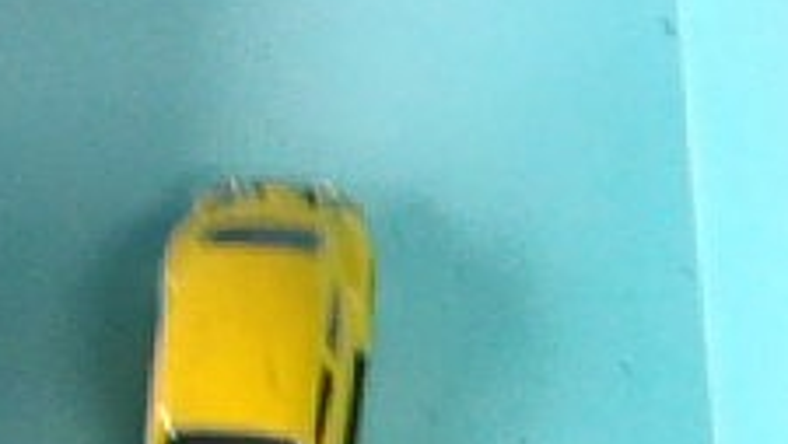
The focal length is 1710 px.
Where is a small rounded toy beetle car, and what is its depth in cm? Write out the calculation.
Position in the image: (250, 424)
Edge pixels: (149, 403), (353, 434)
Span in pixels = sqrt((353 - 149)^2 + (434 - 403)^2) = 206 px
Physical span: about 4.2 cm
Depth = focal length * physical span / span in pixels = 1710 * 4.2 / 206 = 34.9 cm
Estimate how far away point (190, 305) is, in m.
0.351
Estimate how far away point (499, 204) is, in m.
0.412
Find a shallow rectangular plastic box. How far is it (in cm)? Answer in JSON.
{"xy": [782, 312], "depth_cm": 33.8}
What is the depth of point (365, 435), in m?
0.393
